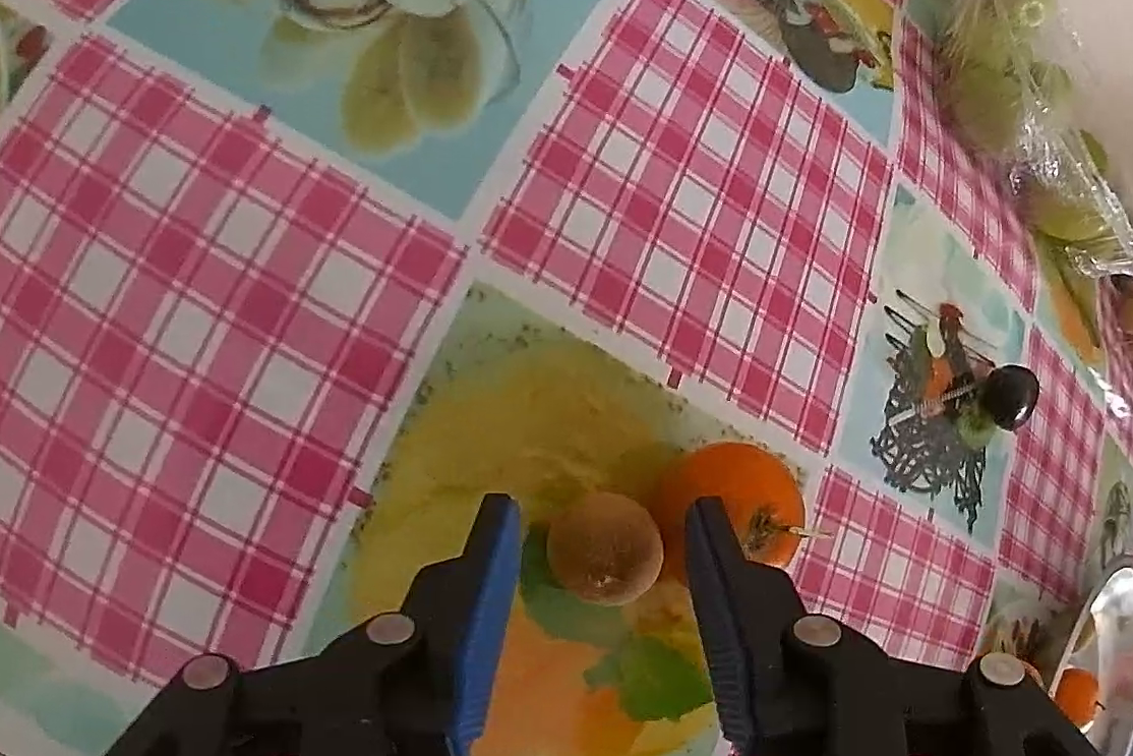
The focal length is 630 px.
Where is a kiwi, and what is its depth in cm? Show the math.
Pixel: (605, 551)
Opposite edges: (546, 548), (662, 548)
Size in pixels = 662 - 546 = 116 px
Real size ≈ 2.5 cm
Distance = focal length · real size / size in pixels = 630 · 2.5 / 116 = 13.6 cm
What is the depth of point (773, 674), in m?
0.073
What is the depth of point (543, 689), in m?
0.134
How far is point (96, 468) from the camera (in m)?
0.099
